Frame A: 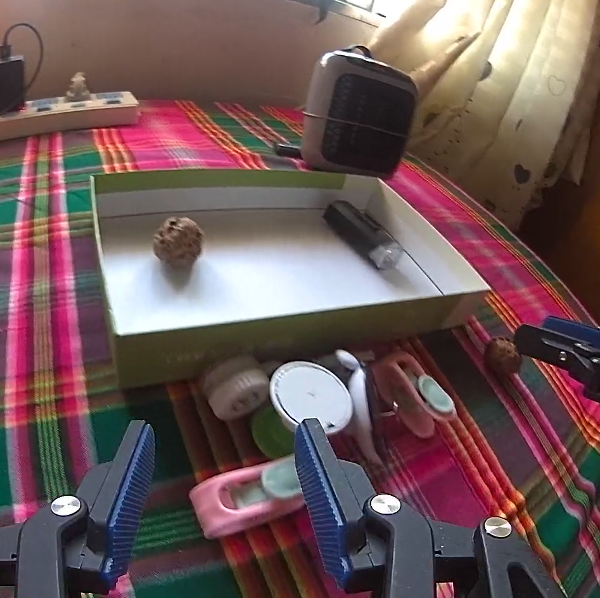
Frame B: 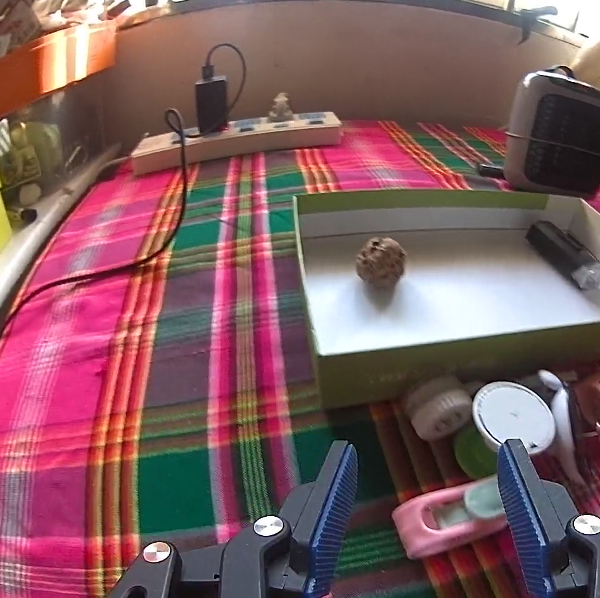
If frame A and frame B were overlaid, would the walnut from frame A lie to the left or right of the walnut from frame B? left
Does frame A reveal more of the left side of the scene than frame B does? no
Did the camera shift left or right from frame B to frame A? right
